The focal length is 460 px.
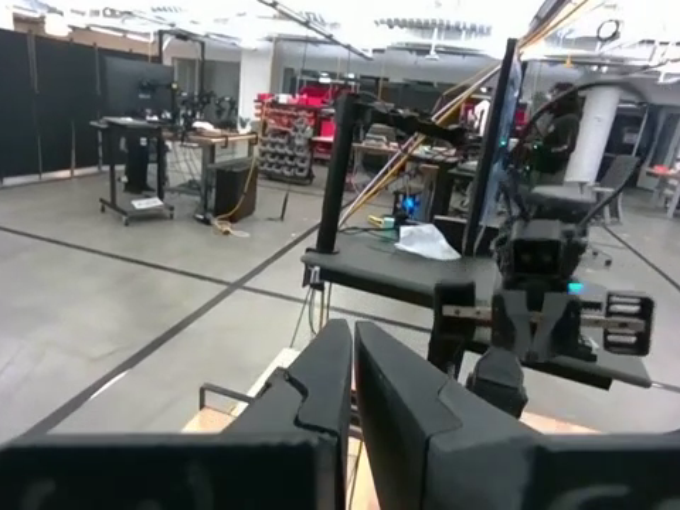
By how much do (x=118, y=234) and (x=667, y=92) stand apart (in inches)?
233.63

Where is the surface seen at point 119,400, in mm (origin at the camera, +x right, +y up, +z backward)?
(-990, -653, -1984)

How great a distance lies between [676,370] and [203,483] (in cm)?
353.3

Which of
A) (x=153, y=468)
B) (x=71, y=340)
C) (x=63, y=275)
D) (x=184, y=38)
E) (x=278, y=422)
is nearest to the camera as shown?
(x=153, y=468)

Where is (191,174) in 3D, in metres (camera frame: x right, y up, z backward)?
(-1.657, 0.894, -5.028)

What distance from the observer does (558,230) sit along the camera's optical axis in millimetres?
439

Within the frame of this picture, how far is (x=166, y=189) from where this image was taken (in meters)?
4.78

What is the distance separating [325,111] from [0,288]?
3896mm

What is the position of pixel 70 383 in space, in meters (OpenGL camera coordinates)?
(-1.262, -0.599, -2.045)

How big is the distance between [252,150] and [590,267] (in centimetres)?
357.4

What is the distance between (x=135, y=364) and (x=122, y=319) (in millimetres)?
502

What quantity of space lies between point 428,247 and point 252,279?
2323mm

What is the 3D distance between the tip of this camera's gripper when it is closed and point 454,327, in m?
0.39

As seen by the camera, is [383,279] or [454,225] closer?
[383,279]

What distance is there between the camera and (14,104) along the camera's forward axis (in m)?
4.54

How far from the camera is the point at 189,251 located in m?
3.74

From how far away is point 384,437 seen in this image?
0.253ft

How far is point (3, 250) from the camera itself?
3.28 metres

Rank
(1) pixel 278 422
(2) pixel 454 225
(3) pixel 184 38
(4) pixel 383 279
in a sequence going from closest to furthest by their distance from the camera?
(1) pixel 278 422, (4) pixel 383 279, (2) pixel 454 225, (3) pixel 184 38

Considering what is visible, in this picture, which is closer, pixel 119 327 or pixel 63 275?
pixel 119 327

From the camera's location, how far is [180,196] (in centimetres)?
505.3

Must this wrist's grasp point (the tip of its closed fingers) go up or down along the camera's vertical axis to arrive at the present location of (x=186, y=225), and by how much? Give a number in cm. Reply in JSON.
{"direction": "up", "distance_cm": 30.1}

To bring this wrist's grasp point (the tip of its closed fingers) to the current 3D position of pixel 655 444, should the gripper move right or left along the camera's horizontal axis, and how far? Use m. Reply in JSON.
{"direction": "right", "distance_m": 0.021}

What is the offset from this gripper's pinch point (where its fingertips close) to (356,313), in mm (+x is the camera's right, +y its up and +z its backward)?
(104, -383, -3052)

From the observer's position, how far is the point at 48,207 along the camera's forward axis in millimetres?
4317

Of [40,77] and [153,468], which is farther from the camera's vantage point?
[40,77]

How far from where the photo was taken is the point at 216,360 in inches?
94.02
